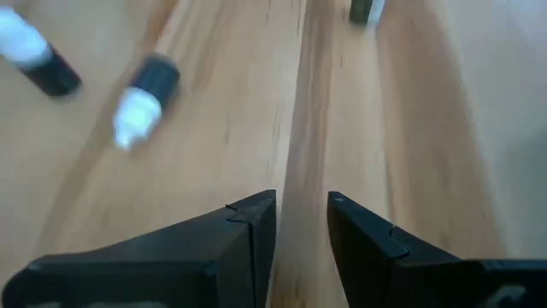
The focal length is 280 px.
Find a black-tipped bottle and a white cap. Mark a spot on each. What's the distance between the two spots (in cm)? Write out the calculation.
Black-tipped bottle: at (27, 50), depth ~ 12.7 cm
White cap: at (138, 116), depth ~ 12.9 cm
Difference across the image ~ 5.9 cm
Depth difference = 12.9 - 12.7 = 0.2 cm
Distance = sqrt(difference across the image**2 + depth difference**2) = sqrt(5.9**2 + 0.2**2) = 5.9 cm
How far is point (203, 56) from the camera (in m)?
0.174
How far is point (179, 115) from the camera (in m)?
0.150
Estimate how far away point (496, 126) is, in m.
0.141
